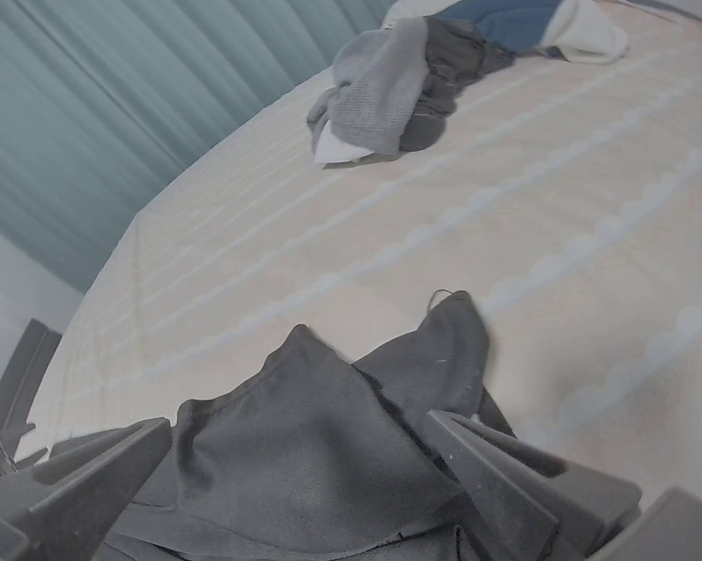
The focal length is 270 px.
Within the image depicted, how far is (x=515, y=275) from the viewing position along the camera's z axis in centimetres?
16.4

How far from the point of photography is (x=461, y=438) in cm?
7.6

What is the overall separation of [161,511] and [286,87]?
1586 mm

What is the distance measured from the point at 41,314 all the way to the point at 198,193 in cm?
213.8

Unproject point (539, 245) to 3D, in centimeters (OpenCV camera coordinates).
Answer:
(12.5, -2.3, 16.7)

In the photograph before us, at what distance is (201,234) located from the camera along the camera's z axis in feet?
1.43

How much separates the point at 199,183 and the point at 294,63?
0.91 m

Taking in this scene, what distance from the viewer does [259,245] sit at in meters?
0.32

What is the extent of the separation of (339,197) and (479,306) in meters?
0.20

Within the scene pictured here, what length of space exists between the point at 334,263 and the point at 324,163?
0.20 meters

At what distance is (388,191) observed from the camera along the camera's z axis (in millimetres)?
266

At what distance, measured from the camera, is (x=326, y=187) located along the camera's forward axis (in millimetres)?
325

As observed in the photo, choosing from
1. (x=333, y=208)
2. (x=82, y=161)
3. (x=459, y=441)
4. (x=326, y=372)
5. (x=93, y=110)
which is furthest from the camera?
(x=82, y=161)

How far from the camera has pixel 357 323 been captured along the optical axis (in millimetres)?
193

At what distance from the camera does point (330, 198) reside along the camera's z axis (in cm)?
30.6

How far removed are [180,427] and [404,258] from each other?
0.725 ft

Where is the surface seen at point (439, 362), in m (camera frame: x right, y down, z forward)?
(0.046, 0.042, 0.138)

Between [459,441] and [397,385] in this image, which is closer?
[459,441]

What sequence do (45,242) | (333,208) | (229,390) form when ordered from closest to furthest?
(229,390) < (333,208) < (45,242)

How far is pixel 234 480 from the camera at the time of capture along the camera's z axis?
13.9 cm

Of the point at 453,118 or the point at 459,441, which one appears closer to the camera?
the point at 459,441

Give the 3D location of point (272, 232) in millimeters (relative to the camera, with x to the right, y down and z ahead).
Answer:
(-95, -60, 321)

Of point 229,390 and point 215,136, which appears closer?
point 229,390
